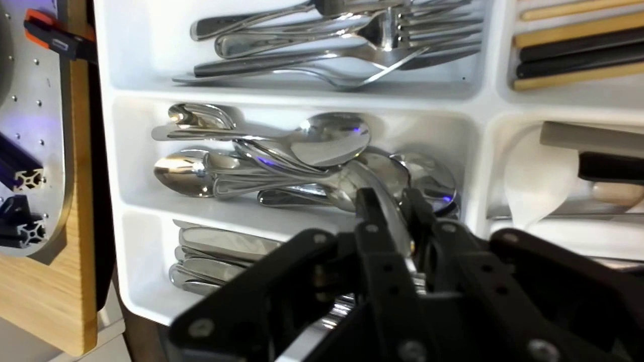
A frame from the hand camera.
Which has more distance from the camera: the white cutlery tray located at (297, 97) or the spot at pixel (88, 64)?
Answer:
I'd go with the spot at pixel (88, 64).
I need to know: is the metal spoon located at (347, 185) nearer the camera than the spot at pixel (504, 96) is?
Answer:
No
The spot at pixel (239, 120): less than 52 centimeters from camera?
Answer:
Yes
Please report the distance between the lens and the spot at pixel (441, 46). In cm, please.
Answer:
About 22.0 centimeters.
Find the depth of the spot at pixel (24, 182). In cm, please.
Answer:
Roughly 37.7 centimeters.
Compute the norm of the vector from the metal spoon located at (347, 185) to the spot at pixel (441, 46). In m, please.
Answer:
It's about 0.105 meters.
